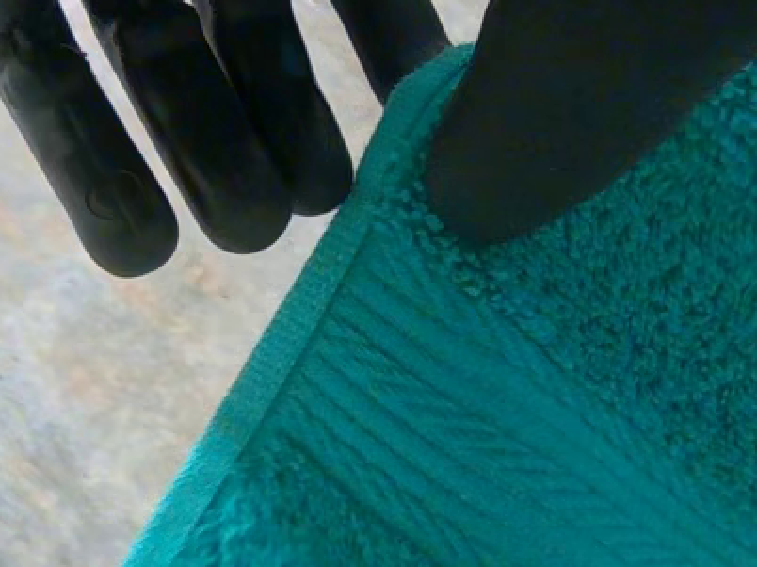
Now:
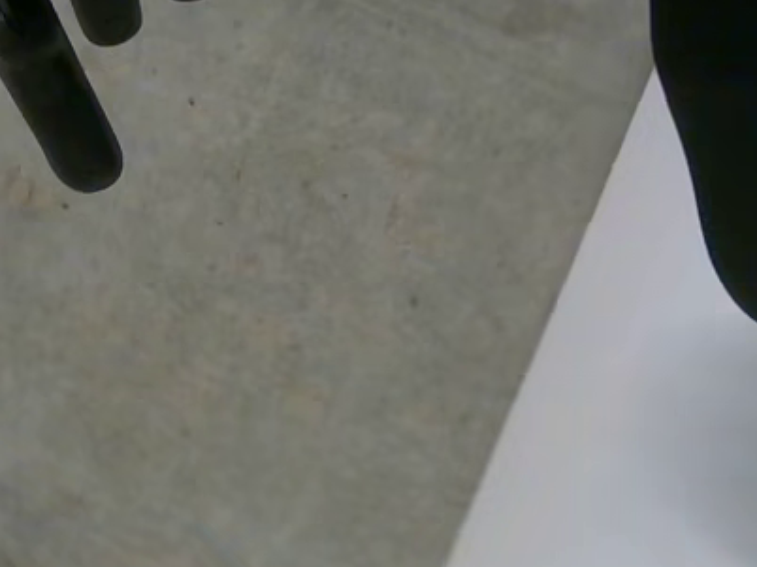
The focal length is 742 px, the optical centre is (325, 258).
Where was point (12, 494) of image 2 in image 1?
[91, 506]
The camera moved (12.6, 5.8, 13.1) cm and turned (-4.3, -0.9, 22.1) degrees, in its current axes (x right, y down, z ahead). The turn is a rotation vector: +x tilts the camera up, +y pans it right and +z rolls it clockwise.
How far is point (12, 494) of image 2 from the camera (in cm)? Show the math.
Same point in image 1: (91, 506)
Lens distortion: small
With the camera's turn undone = (91, 506) rotated by (4.3, 0.9, -22.1) degrees = (206, 511)
Disparity in x = 206 - 12 = 194 px
Pixels from centre = 206 - 325 = -119 px
Depth = (focal length * move right - pixels from centre * move ahead) / disparity = (742 * 12.6 - (-119) * 13.1) / 194 = (9349.2 - (-1558.9)) / 194 = 10908.1 / 194 = 56.2 cm
